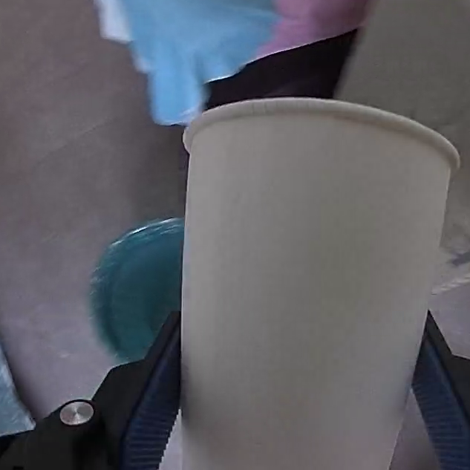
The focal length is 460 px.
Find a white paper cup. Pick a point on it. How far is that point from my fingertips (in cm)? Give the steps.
Where the fingertips would meet: at (299, 340), depth ≈ 13.1 cm
White paper cup: at (315, 206), depth ≈ 8.8 cm
Forward = object depth - fingertip depth = 8.8 - 13.1 = -4.3 cm
Right of the fingertips ≈ 0.3 cm
Down from the fingertips ≈ -3.8 cm
Distance = sqrt(forward^2 + right^2 + down^2) = sqrt((-4.3)^2 + 0.3^2 + (-3.8)^2) = 5.7 cm
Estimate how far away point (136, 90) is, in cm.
99.7
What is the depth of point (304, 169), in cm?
8.7
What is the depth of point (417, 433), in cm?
84.5
